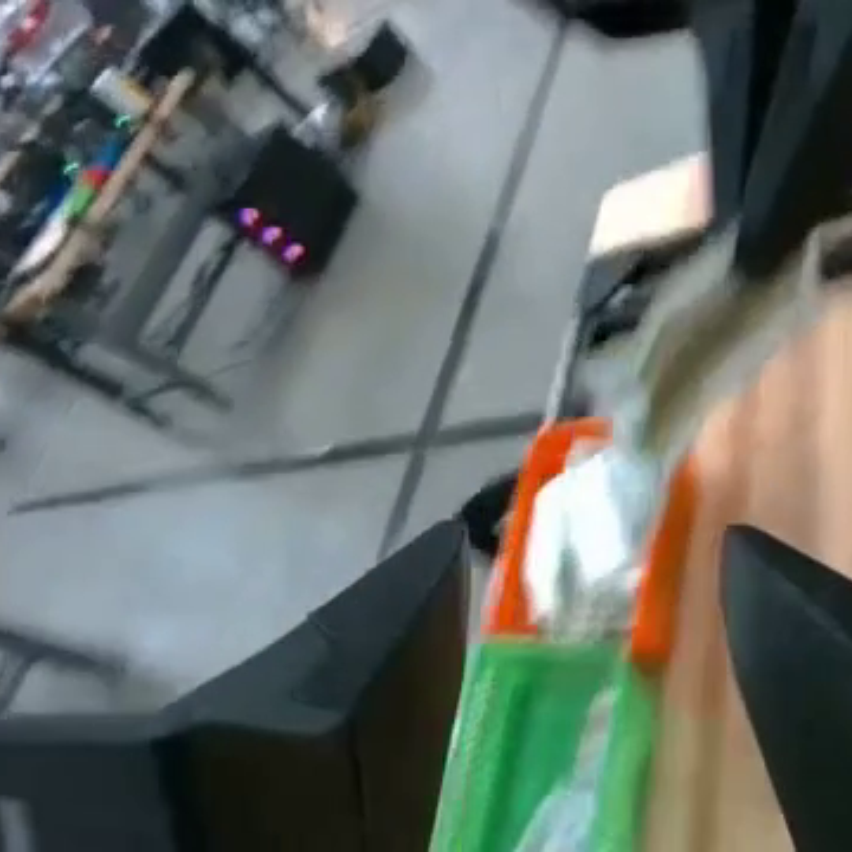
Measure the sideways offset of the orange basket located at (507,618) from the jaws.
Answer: Close to 33 mm to the left.
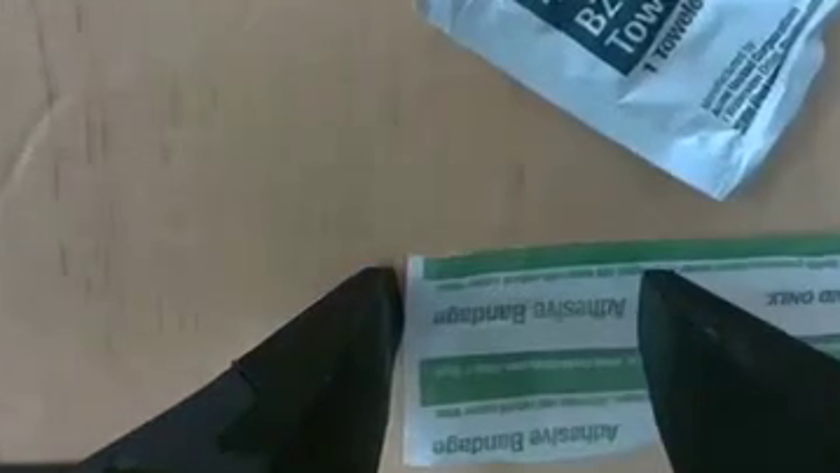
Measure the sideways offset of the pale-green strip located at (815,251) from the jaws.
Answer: Close to 36 mm to the right.
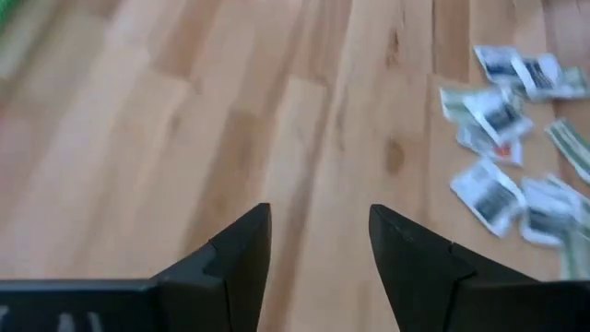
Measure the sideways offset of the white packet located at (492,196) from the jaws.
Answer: Close to 158 mm to the right.
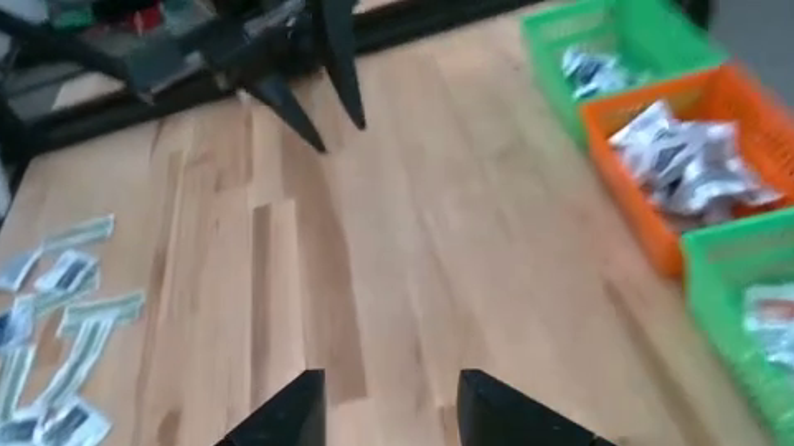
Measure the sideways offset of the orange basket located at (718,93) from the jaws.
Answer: Close to 272 mm to the right.
